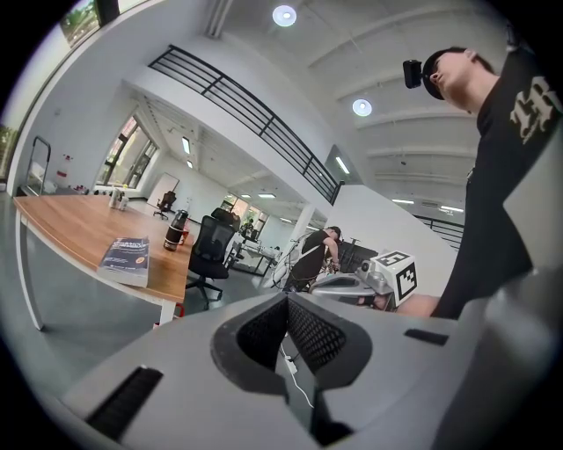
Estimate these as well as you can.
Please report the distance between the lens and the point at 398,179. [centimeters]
I'd say 518.0 centimeters.
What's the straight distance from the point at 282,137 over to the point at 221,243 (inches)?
Estimated: 113.5 inches.
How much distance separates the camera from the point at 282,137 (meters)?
Estimated at 2.974 meters.
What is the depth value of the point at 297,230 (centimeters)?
The depth is 364.4 centimeters.
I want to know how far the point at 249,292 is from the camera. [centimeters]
The point at 249,292 sits about 224.2 centimeters away.
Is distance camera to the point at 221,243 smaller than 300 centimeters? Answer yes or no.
yes
